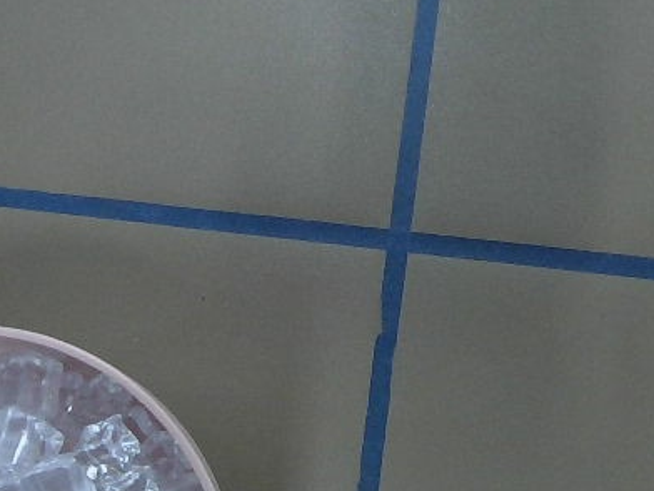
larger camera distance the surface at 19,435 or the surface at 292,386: surface at 292,386
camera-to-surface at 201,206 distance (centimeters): 38
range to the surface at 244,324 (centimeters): 37
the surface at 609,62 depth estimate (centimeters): 37
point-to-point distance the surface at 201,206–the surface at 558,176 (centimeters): 17
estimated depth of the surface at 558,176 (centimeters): 37
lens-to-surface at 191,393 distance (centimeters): 37
